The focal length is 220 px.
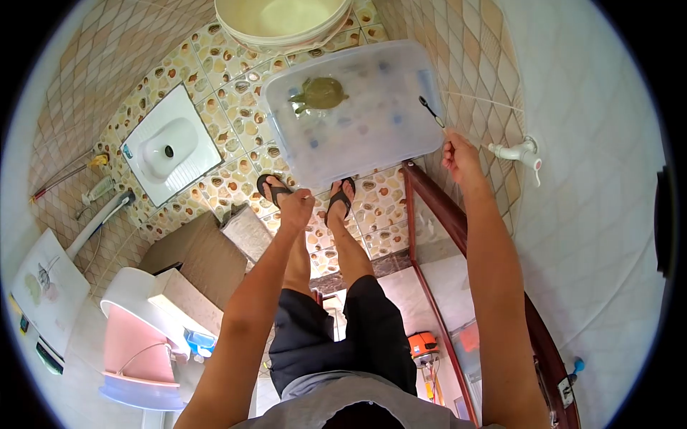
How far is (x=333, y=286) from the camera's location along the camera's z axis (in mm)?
1289

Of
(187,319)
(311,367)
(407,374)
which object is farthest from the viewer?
(187,319)

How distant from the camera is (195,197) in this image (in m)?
0.893

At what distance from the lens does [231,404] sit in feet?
0.611

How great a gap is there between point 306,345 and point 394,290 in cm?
92.2

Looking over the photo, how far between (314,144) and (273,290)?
0.598 meters

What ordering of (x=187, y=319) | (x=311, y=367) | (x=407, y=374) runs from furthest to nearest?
(x=187, y=319), (x=311, y=367), (x=407, y=374)

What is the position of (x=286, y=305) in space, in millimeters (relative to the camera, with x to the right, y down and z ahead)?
(-126, 216, 534)

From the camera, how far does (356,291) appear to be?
23.68 inches

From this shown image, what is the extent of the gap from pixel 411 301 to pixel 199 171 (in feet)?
5.076

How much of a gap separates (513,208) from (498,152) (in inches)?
7.66

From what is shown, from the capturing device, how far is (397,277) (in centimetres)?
125.8

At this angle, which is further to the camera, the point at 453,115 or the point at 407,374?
the point at 453,115

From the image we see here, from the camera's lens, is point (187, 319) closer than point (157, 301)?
No

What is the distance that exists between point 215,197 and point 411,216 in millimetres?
895

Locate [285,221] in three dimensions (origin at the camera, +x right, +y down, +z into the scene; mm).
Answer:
(-107, 0, 468)

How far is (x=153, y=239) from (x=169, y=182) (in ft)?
1.447

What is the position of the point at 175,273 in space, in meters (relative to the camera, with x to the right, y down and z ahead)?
(-0.529, 0.172, 0.573)

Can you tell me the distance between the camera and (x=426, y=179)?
2.204 feet

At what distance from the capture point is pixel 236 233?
965 mm

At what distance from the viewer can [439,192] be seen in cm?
61.6

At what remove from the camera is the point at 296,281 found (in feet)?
2.158
